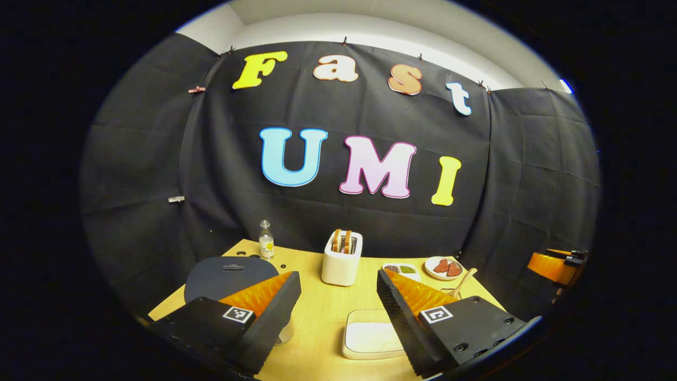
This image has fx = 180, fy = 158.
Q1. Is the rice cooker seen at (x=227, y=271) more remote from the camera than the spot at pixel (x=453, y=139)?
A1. no

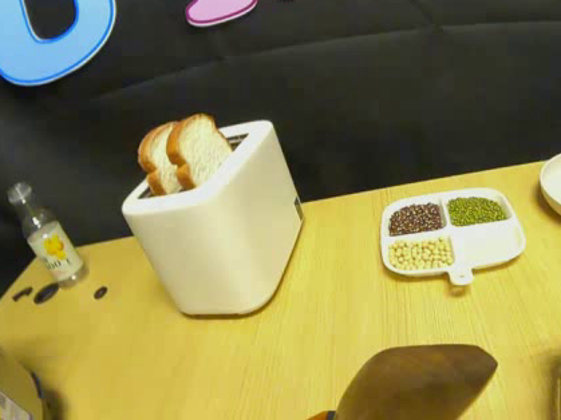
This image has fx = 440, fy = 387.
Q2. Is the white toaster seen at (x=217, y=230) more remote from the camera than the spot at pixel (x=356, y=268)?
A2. no

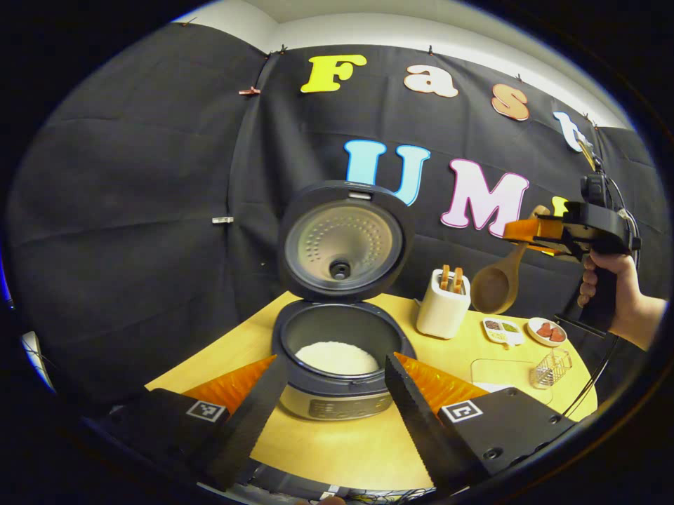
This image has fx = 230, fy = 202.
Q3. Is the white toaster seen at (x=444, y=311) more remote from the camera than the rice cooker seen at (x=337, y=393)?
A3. yes

